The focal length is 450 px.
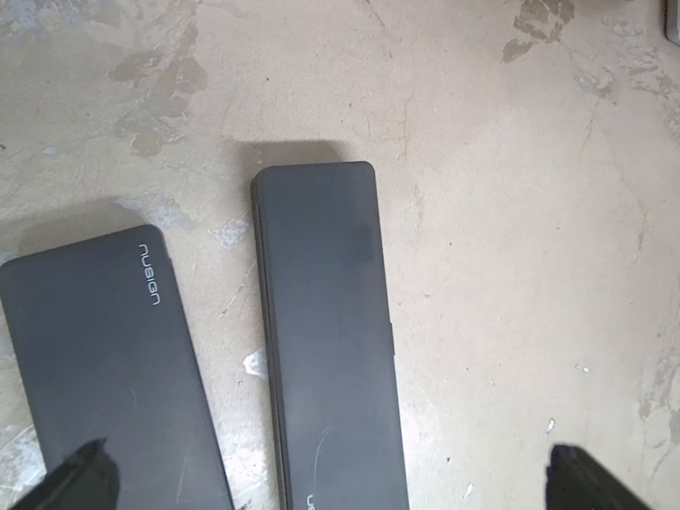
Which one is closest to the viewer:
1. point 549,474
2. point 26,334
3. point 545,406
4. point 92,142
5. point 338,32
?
point 549,474

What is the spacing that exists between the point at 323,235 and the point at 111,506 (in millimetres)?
162

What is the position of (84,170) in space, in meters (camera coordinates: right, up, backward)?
(-0.128, 0.040, -0.223)

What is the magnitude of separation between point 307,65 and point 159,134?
9.6 cm

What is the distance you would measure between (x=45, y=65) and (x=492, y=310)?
298mm

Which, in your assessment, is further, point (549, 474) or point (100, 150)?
point (100, 150)

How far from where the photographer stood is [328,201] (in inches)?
9.64

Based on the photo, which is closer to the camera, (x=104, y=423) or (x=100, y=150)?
(x=104, y=423)

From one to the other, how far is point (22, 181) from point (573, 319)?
36.5 centimetres

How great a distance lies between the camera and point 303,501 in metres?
0.241

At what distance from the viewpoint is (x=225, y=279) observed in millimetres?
251

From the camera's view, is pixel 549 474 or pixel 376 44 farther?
pixel 376 44

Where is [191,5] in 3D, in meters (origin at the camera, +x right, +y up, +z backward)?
(-0.083, 0.130, -0.241)

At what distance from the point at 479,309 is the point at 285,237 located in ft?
0.502

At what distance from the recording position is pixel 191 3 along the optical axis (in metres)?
0.241

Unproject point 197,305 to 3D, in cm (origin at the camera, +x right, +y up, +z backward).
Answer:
(-7.6, -2.4, -24.5)

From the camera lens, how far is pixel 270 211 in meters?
0.233

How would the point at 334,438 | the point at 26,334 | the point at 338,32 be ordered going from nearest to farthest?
the point at 26,334, the point at 334,438, the point at 338,32

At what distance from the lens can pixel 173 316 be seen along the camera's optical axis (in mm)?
216

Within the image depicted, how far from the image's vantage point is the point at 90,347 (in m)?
0.202

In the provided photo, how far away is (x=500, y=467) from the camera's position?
0.323 m

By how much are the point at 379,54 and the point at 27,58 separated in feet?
0.642

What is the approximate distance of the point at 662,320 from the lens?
0.394 meters
